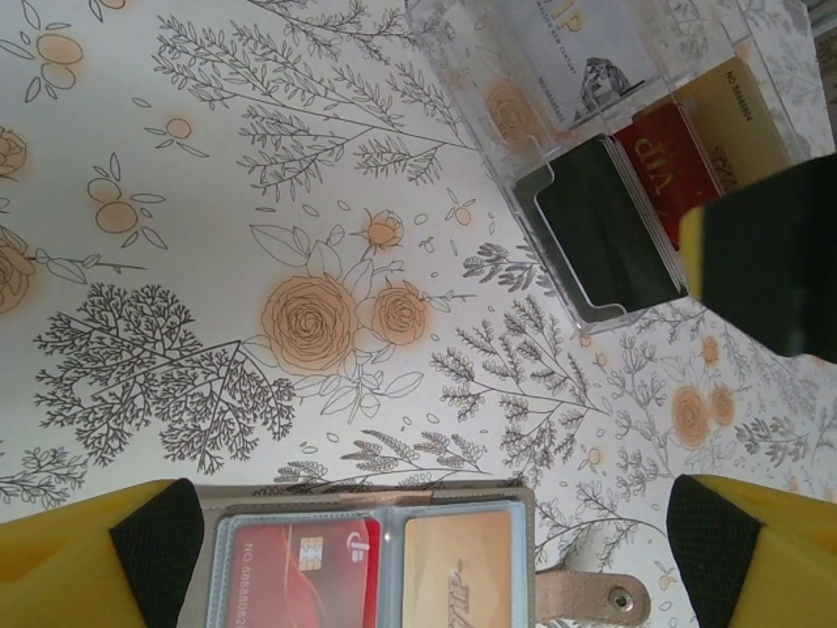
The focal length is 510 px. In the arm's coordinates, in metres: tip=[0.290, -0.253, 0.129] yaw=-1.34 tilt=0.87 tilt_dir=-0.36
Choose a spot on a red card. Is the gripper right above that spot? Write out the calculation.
Red card: pixel (294, 571)
Where the gripper would land: (262, 470)
Offset right in the picture ≈ 0.010 m
Offset up in the picture ≈ -0.034 m
Picture right, in the arm's axes = (cos(yaw), sin(yaw)) = (cos(-1.34), sin(-1.34)) = (0.229, -0.973)
Picture up, in the arm's axes = (-sin(yaw), cos(yaw)) = (0.973, 0.229)
Move = offset right * picture right + offset up * picture up = 0.010 * (0.229, -0.973) + (-0.034) * (0.973, 0.229) = (-0.031, -0.018) m
Goal = tip + move = (0.290, -0.253) + (-0.031, -0.018) = (0.259, -0.271) m
Distance to move = sqrt((-0.031)^2 + (-0.018)^2) = 0.036 m
Lined up (within 0.02 m)? 0.036 >= 0.02, so no
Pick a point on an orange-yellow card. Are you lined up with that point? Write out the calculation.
Orange-yellow card: pixel (457, 571)
Where the gripper would land: (262, 470)
Offset right in the picture ≈ 0.080 m
Offset up in the picture ≈ -0.043 m
Picture right, in the arm's axes = (cos(yaw), sin(yaw)) = (cos(-1.34), sin(-1.34)) = (0.229, -0.973)
Picture up, in the arm's axes = (-sin(yaw), cos(yaw)) = (0.973, 0.229)
Move = offset right * picture right + offset up * picture up = 0.080 * (0.229, -0.973) + (-0.043) * (0.973, 0.229) = (-0.024, -0.088) m
Goal = tip + move = (0.290, -0.253) + (-0.024, -0.088) = (0.266, -0.341) m
Distance to move = sqrt((-0.024)^2 + (-0.088)^2) = 0.091 m
Lined up (within 0.02 m)? 0.091 >= 0.02, so no
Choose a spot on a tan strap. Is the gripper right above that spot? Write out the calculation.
Tan strap: pixel (595, 601)
Where the gripper would land: (262, 470)
Offset right in the picture ≈ 0.155 m
Offset up in the picture ≈ -0.066 m
Picture right, in the arm's axes = (cos(yaw), sin(yaw)) = (cos(-1.34), sin(-1.34)) = (0.229, -0.973)
Picture up, in the arm's axes = (-sin(yaw), cos(yaw)) = (0.973, 0.229)
Move = offset right * picture right + offset up * picture up = 0.155 * (0.229, -0.973) + (-0.066) * (0.973, 0.229) = (-0.029, -0.166) m
Goal = tip + move = (0.290, -0.253) + (-0.029, -0.166) = (0.261, -0.419) m
Distance to move = sqrt((-0.029)^2 + (-0.166)^2) = 0.169 m
Lined up (within 0.02 m)? 0.169 >= 0.02, so no
